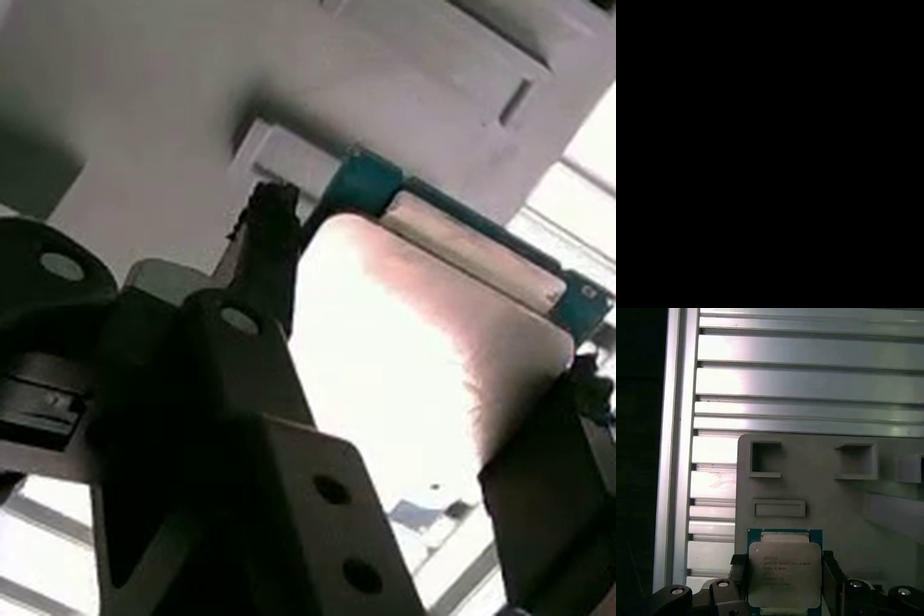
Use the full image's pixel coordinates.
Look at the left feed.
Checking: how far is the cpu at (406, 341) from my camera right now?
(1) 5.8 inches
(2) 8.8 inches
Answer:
(1)
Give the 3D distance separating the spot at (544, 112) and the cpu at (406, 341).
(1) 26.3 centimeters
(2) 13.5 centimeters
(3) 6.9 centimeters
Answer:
(2)
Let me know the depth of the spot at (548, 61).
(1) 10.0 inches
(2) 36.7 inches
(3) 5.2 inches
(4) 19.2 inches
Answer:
(1)
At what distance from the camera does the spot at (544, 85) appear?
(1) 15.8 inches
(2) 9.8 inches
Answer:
(2)
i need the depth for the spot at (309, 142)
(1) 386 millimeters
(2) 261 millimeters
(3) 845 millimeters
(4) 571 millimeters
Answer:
(2)
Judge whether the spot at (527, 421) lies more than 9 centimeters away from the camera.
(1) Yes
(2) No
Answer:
(1)
